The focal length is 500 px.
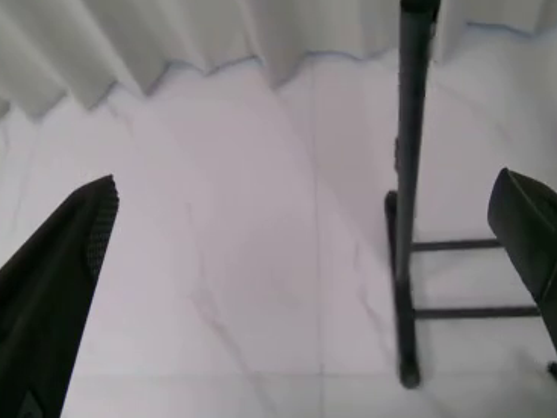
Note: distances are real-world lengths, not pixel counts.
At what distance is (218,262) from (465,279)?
53.8 centimetres

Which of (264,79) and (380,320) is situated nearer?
(380,320)

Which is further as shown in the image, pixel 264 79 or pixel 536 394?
pixel 264 79

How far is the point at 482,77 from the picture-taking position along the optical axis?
3.974 feet

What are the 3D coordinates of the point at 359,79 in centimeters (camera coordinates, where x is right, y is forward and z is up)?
(20.9, 127.8, 33.8)

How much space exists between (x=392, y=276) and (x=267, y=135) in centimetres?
47.7

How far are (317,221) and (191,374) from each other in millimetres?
434

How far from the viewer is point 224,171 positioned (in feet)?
4.05

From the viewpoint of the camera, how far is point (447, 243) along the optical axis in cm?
103.3

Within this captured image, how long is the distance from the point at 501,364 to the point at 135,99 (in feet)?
3.70

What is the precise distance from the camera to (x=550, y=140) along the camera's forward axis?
3.653 feet

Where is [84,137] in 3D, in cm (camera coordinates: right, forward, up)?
(-55.1, 136.3, 20.4)

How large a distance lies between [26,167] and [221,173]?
1.902 ft

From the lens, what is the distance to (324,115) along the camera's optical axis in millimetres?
1253

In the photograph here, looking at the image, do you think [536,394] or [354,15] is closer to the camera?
[536,394]

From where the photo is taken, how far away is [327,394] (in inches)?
38.65

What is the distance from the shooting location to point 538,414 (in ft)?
2.97

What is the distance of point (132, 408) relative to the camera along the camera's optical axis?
1.03m

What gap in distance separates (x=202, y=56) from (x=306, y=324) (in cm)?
75.7

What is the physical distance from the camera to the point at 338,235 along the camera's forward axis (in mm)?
1115

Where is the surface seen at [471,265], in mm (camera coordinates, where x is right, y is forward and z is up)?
(402, 1036, -118)
